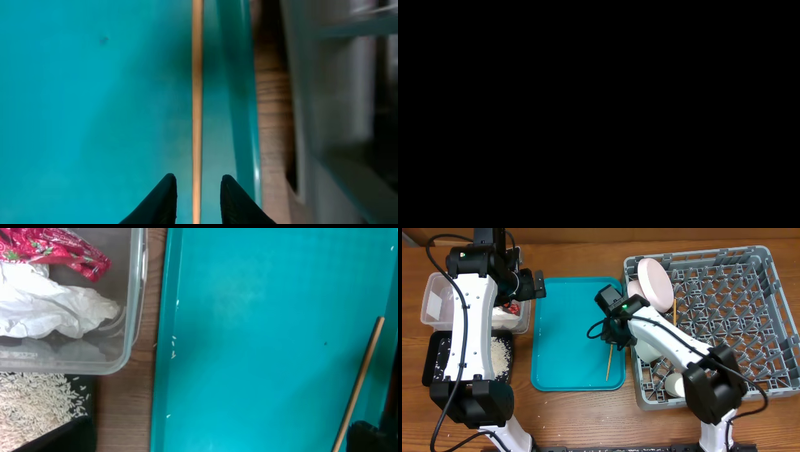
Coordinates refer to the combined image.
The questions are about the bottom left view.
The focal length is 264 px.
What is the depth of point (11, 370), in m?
0.21
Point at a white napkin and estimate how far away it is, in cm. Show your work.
Pixel: (40, 304)
Opposite edges: (33, 338), (43, 271)
Size in the image = sqrt((43 - 33)**2 + (338 - 271)**2) = 68 px
True size ~ 6.3 cm
Distance from the camera = focal length * true size / size in the image = 264 * 6.3 / 68 = 24.5 cm
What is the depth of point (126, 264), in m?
0.28
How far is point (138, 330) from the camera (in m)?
0.30
